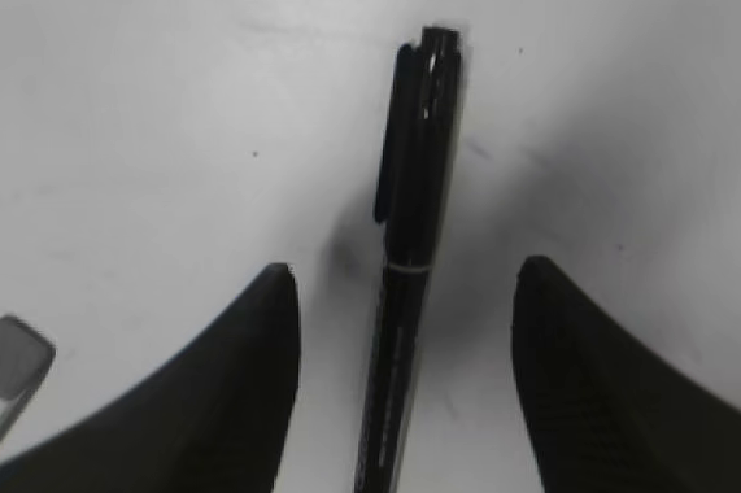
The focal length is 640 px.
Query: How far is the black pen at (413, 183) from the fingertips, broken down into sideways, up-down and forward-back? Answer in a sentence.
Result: In the end effector's own frame, reaching the black pen at (413, 183) takes a move of 0.001 metres right, 0.023 metres up and 0.009 metres forward.
